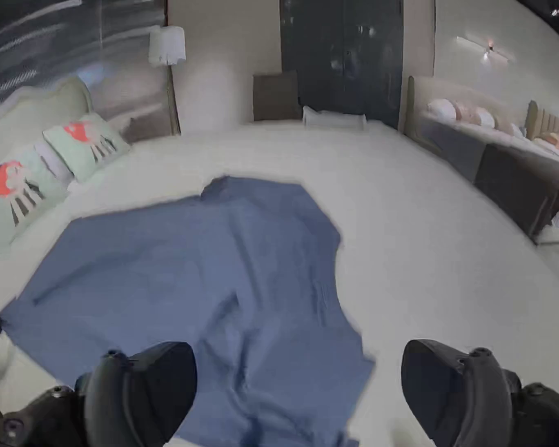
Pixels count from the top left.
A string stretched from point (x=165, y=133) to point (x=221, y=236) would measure 2.679 m.
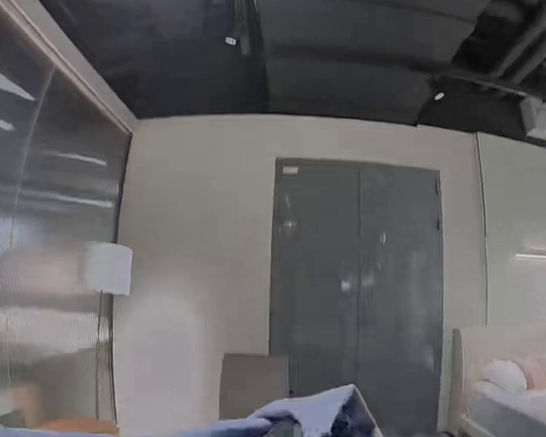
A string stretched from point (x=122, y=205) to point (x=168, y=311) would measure 1.040 m.
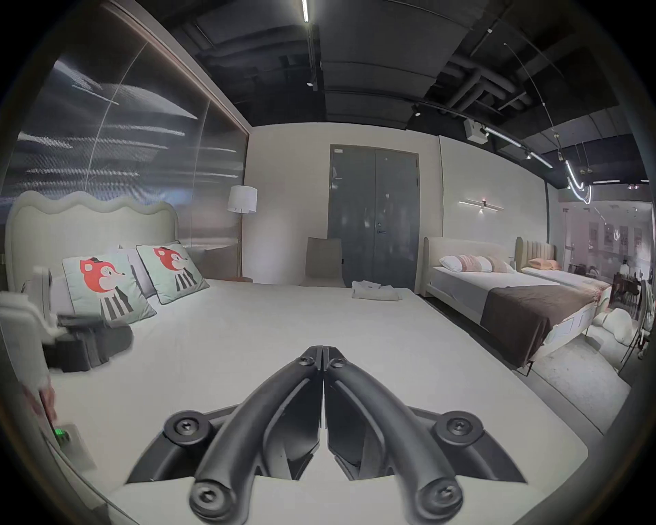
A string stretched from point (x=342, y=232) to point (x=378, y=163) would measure 1.258 m.
